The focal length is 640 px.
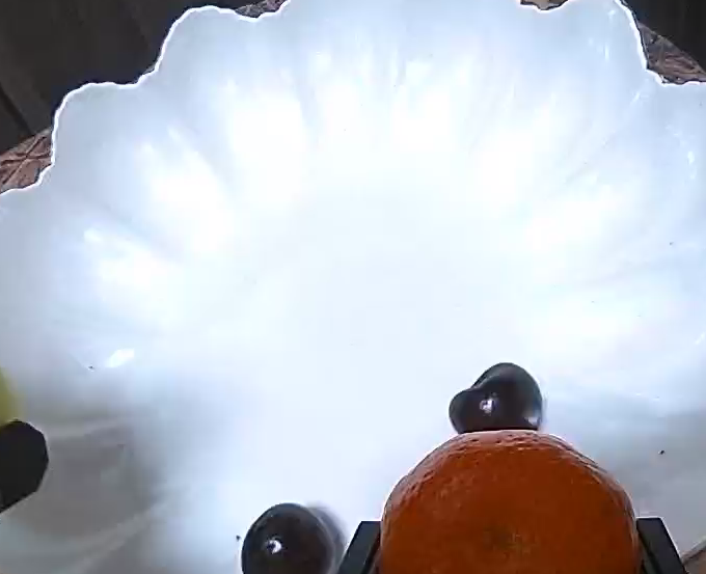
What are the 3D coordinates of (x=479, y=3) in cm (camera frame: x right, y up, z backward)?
(4.5, 11.5, -23.7)

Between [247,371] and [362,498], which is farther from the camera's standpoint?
[247,371]

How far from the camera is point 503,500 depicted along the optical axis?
0.09m

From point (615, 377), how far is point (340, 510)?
0.316 feet

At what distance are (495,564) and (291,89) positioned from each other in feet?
0.76

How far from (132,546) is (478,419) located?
0.12 meters

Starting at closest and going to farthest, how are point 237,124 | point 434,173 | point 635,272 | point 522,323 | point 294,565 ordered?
point 294,565, point 635,272, point 522,323, point 434,173, point 237,124

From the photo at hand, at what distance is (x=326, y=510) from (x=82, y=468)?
0.302 feet

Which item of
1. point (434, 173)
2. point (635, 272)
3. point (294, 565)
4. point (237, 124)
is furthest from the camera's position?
point (237, 124)

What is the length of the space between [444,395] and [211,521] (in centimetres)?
9.0

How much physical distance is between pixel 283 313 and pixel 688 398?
148 mm

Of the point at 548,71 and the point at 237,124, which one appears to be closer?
the point at 548,71

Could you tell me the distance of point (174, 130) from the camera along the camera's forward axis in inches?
10.64

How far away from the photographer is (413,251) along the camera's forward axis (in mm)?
244

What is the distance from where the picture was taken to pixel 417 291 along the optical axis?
234 millimetres

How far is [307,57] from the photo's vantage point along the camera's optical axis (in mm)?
269

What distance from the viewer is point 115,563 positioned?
0.610 ft

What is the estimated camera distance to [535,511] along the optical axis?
8.9 centimetres

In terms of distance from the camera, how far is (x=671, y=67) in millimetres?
273

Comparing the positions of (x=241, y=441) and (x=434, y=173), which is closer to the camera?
(x=241, y=441)

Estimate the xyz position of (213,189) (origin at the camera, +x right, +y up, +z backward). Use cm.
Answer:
(-6.2, 4.3, -27.4)

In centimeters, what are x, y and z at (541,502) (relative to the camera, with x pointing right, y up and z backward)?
(2.8, -3.3, -9.0)

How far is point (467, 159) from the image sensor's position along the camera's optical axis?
0.813 ft
